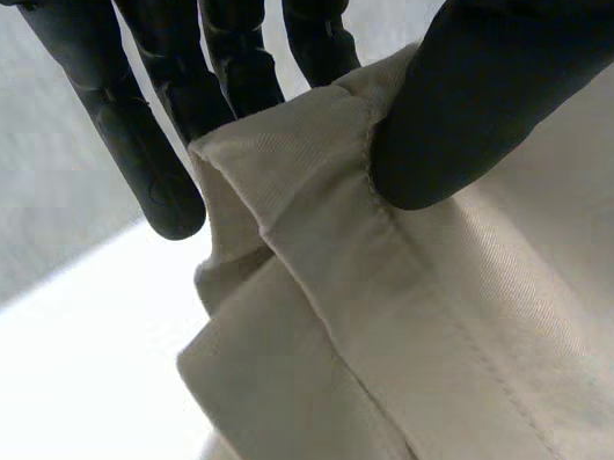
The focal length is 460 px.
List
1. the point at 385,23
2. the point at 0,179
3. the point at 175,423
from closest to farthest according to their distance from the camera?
the point at 175,423 → the point at 0,179 → the point at 385,23

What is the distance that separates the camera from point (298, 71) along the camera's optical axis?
0.834m

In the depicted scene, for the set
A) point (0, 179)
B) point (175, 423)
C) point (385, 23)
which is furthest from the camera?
point (385, 23)

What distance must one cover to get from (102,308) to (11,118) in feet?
0.956

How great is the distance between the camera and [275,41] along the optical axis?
2.596 feet

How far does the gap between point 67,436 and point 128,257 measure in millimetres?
295

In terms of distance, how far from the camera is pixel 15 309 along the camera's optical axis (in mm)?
623

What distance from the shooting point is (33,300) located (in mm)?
628

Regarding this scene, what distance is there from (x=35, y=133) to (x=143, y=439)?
0.469 meters

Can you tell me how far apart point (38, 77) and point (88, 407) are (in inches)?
17.65

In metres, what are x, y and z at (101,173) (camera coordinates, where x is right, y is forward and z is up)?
(-0.311, 0.677, 0.086)

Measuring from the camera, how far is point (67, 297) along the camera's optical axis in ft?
1.956

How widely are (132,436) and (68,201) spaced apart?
427 millimetres

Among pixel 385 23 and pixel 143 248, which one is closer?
pixel 143 248

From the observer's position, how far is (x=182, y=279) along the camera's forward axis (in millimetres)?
526

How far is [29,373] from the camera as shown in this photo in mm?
475

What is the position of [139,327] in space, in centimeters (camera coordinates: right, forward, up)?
(-17.7, 47.5, -10.3)

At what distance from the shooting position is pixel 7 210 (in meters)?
0.616

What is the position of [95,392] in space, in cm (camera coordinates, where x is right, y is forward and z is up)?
(-19.5, 41.2, -15.0)

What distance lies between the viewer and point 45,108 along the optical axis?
613mm

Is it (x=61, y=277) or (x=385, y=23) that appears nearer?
(x=61, y=277)

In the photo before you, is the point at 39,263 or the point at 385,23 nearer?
the point at 39,263

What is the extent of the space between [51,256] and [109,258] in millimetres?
93
